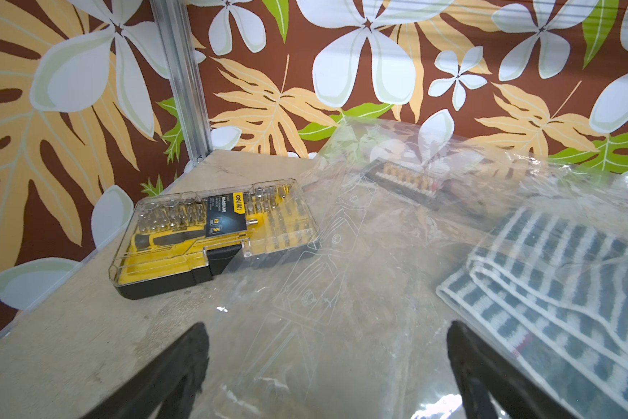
Prompt: Would the hand remain short of the striped towel @ (570, 293) following a 21 cm forward move along its axis?
Response: No.

Prompt: Should the end effector go left or right so it's aligned with the striped towel @ (570, 293)?
Response: Right.

